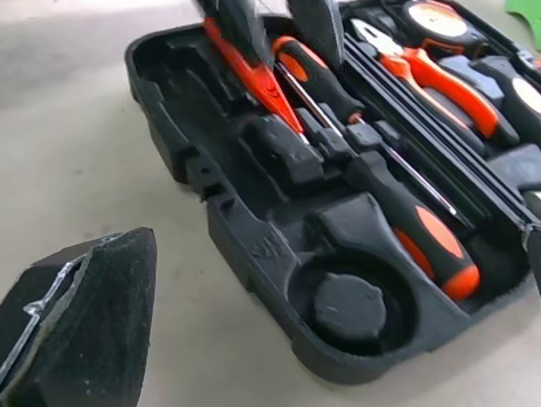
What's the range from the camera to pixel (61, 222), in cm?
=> approximately 25.5 cm
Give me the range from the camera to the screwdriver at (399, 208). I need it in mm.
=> approximately 267 mm
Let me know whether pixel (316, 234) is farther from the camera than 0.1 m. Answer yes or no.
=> yes
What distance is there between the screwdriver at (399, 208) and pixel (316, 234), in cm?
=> approximately 4.6 cm
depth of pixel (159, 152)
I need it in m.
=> approximately 0.293 m
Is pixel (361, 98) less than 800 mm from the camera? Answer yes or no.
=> yes
